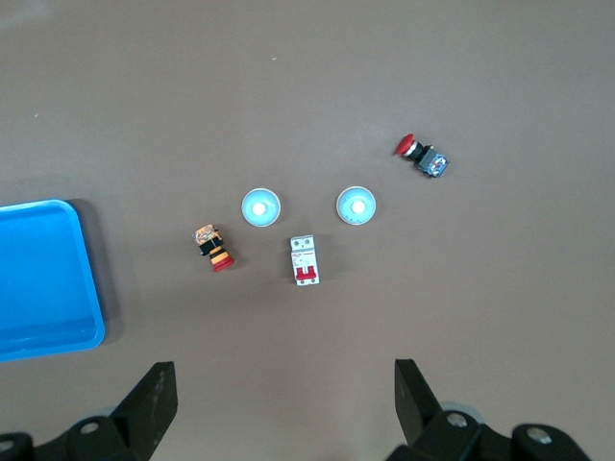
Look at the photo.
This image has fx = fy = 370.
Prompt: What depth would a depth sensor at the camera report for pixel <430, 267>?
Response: 25.1 in

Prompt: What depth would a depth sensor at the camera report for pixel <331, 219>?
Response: 24.8 in

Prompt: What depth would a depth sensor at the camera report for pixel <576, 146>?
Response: 23.7 in

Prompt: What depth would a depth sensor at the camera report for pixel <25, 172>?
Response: 24.5 in

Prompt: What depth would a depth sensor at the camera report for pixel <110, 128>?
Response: 24.1 in

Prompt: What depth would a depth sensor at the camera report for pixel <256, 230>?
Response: 25.0 in

